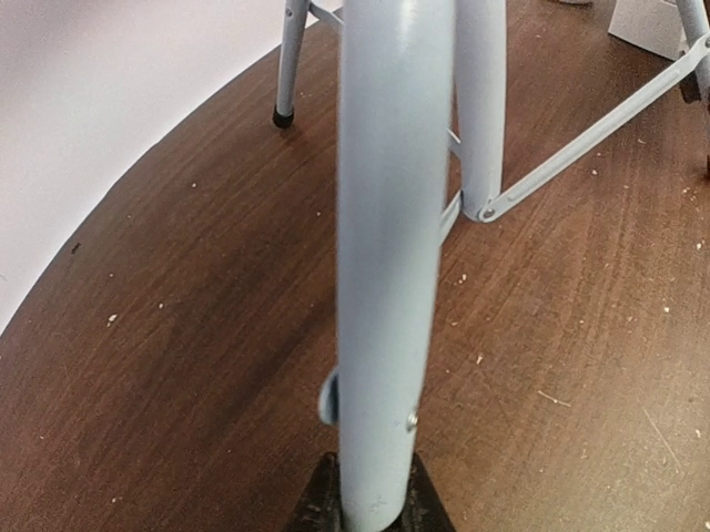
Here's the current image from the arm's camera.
Question: The surface at (511, 175) or the surface at (579, 259), farther from camera?
a: the surface at (511, 175) b: the surface at (579, 259)
Answer: a

Question: The surface at (570, 431) or the surface at (326, 514), farther from camera?
a: the surface at (570, 431) b: the surface at (326, 514)
Answer: a

Question: The surface at (229, 300) or the surface at (92, 229), farther from camera?
a: the surface at (92, 229) b: the surface at (229, 300)
Answer: a

Question: Say the depth of the surface at (418, 431).
a: 11.1 cm b: 17.0 cm
Answer: b

Question: Please give distance of the surface at (92, 229) from the surface at (229, 300).
a: 23.3 cm b: 47.2 cm
Answer: a

